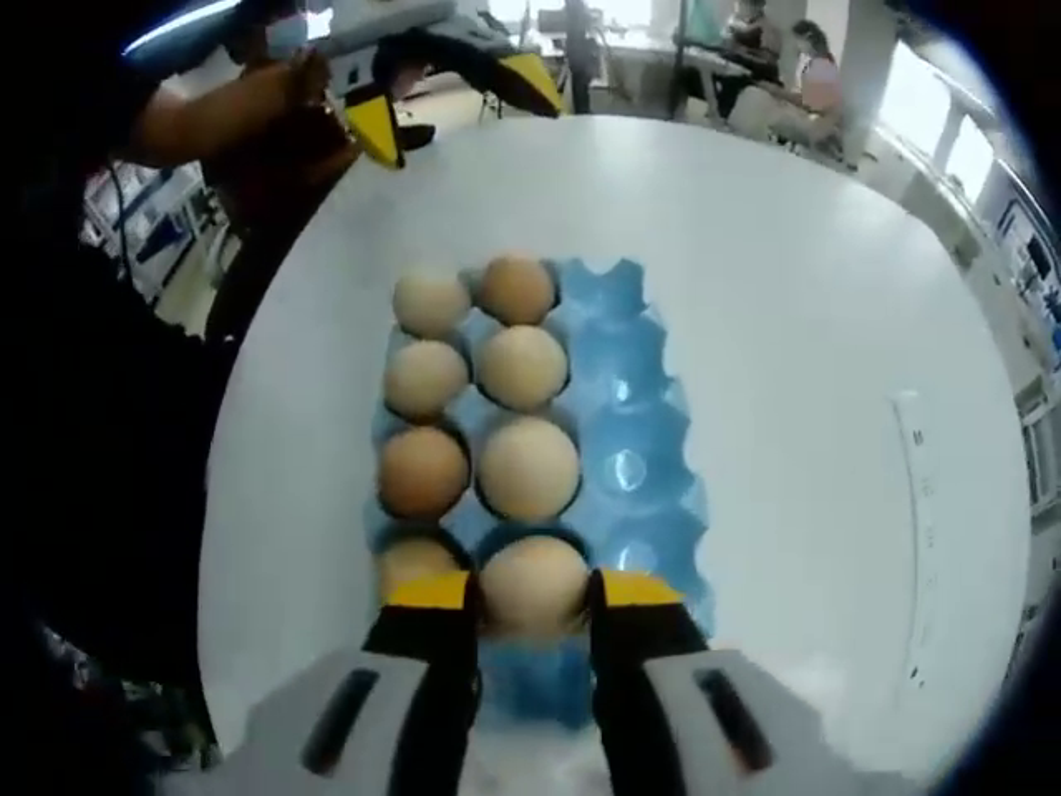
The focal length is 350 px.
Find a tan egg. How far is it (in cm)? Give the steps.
Position in the image: (518, 291)
Edge pixels: (479, 289), (554, 289)
Size in pixels = 554 - 479 = 75 px
Real size ~ 3.8 cm
Depth = focal length * real size / size in pixels = 350 * 3.8 / 75 = 17.7 cm
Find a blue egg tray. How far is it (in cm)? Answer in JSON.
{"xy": [635, 514], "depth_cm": 13.4}
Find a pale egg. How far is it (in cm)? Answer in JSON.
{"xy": [532, 581], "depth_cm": 9.6}
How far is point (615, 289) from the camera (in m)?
0.19
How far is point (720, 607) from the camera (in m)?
0.13
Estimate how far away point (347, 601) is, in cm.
14.6
